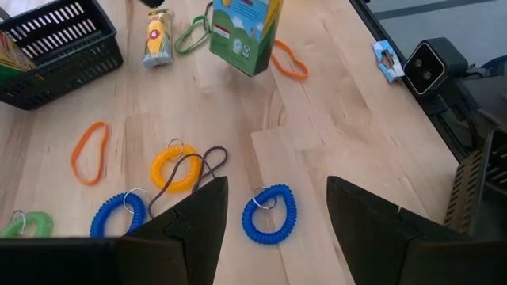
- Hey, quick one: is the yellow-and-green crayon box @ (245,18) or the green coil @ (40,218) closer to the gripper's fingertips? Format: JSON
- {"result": "yellow-and-green crayon box"}
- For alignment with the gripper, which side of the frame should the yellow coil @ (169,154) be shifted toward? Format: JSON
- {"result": "right"}
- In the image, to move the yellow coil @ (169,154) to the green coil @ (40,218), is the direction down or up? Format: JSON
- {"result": "down"}
